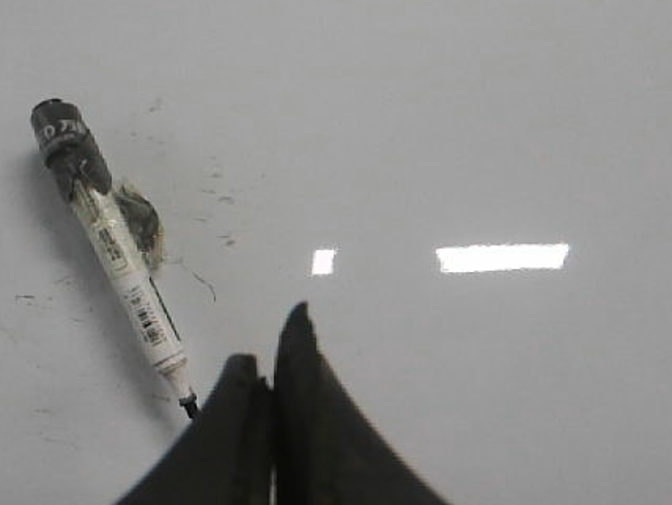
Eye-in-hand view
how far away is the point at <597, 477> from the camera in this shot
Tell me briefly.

Roughly 0.33 m.

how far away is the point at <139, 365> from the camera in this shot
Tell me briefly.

Roughly 0.31 m.

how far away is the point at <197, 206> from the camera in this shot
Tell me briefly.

Roughly 0.33 m.

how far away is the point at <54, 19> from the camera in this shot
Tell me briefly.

Roughly 0.33 m.

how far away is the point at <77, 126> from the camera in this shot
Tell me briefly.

Roughly 0.29 m.

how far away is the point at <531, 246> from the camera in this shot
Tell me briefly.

Roughly 0.34 m.

